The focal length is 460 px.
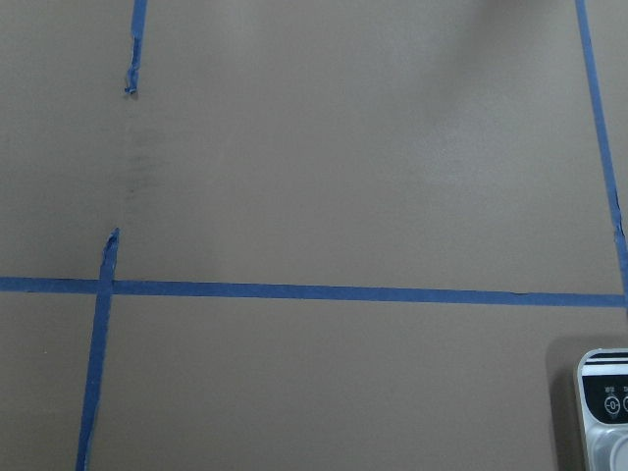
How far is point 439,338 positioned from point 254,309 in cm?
13.7

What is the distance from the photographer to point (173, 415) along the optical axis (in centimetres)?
30.1

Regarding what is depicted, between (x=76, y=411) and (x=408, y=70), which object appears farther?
(x=408, y=70)

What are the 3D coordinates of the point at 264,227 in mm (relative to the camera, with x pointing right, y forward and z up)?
(-37, 339, 8)

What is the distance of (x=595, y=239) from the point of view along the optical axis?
1.221 ft

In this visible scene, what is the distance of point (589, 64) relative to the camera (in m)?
0.41

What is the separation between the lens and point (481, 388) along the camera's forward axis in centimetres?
33.2

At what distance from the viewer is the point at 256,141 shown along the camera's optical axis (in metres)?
0.35

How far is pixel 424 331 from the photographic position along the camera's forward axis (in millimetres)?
337

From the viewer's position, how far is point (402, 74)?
1.266 ft

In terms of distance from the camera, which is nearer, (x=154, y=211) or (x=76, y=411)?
(x=76, y=411)

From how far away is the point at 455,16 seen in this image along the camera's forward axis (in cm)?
40.7

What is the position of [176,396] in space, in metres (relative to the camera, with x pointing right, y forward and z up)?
(-0.092, 0.304, -0.106)

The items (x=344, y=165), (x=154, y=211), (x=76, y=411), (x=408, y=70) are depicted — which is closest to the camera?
(x=76, y=411)

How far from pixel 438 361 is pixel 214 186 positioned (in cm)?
20.9

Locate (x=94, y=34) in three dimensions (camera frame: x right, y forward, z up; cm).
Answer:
(-17.3, 35.8, 16.0)

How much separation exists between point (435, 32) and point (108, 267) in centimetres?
33.0

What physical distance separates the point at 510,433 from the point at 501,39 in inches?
12.94

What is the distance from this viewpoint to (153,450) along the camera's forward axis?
0.29 meters

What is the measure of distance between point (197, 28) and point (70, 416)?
302mm

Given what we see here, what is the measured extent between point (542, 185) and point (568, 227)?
4.0cm

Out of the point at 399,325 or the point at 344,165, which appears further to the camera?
the point at 344,165

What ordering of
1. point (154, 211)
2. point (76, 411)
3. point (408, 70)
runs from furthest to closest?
point (408, 70) → point (154, 211) → point (76, 411)
